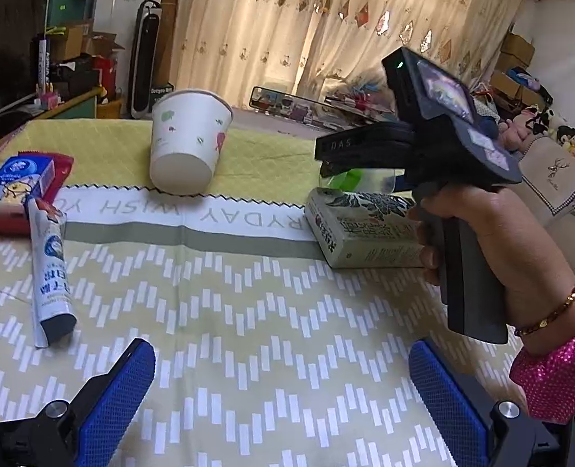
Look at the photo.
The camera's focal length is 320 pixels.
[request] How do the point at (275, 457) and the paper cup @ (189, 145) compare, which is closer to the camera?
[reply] The point at (275, 457)
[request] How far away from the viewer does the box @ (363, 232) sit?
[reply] Approx. 24.0cm
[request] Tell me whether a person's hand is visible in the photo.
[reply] Yes, a hand is visible on the right.
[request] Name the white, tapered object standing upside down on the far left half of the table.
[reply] A paper cup
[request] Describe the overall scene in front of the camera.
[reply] A table with a patterned covering holds several small items, and a person's hand reaches in from the right gripping a dark handheld device. Curtains and assorted clutter fill the background. Two dark gripper fingers with blue edges show at the bottom of the view.
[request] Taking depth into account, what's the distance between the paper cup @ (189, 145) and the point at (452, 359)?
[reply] Approx. 26.2cm
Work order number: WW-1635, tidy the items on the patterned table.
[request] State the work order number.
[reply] WW-1635
